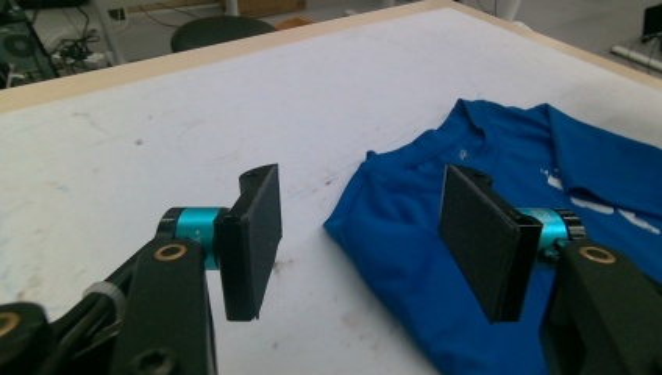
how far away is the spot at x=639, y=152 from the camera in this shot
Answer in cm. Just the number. 29.2
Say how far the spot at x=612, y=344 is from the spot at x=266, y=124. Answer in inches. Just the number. 10.8
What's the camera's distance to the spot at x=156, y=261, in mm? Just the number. 65
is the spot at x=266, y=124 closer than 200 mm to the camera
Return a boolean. false
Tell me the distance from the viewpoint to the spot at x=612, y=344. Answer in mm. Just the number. 48
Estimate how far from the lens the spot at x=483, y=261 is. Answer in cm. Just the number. 8.3
